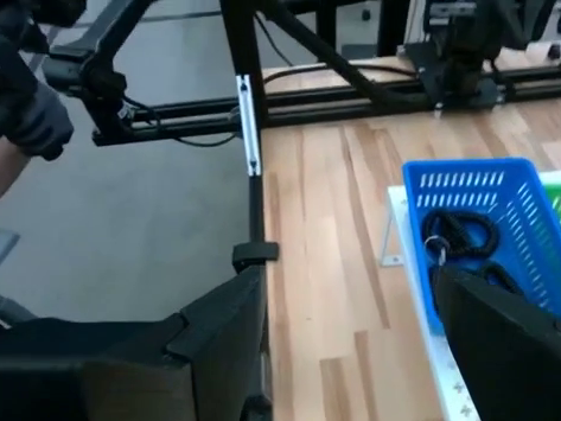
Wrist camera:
**Could you tell me how far to the left or right the blue tray @ column 490, row 187 is from the fingers?**
Right 0.149 meters

**The blue tray @ column 490, row 187 — how far ahead of the fingertips along the approach axis?**
0.245 meters

